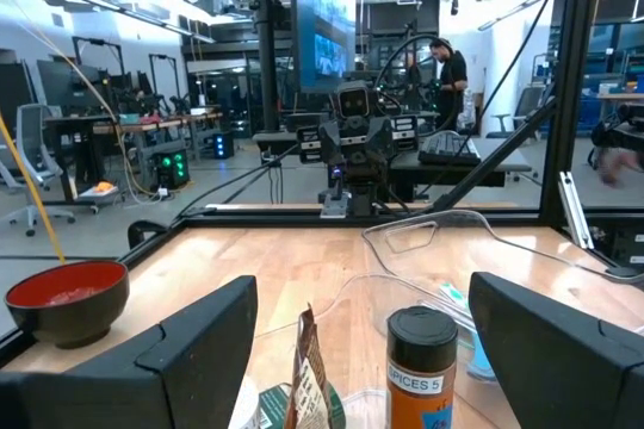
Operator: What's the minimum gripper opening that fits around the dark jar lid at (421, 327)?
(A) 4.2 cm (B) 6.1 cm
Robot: (A)
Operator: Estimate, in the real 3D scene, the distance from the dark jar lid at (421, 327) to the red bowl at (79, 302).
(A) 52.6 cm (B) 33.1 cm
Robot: (B)
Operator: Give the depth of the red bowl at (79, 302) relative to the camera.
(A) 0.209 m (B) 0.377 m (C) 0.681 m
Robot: (B)
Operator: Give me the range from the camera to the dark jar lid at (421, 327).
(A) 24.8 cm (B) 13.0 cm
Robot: (A)
